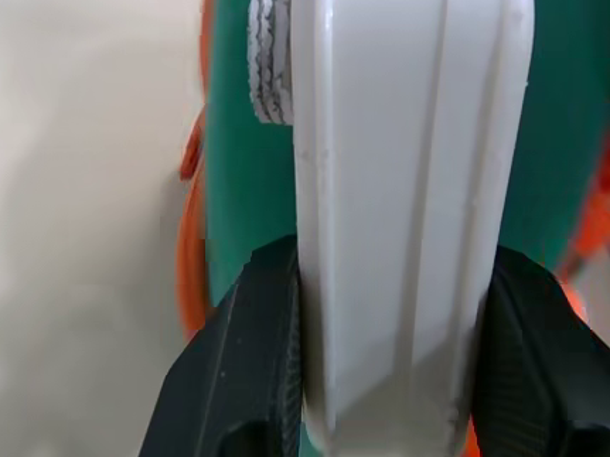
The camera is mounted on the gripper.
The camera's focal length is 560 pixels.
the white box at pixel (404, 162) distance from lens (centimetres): 6.9
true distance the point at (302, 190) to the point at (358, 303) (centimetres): 1.7
